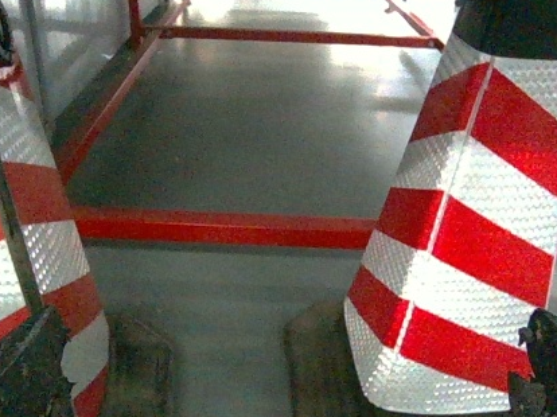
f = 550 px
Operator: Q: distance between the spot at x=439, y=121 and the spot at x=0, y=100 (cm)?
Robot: 40.5
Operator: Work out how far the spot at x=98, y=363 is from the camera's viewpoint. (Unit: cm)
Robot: 62.0
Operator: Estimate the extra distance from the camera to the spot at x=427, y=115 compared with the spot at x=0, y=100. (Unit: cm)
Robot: 16.0
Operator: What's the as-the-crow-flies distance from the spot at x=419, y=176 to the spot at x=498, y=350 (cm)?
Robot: 21.4
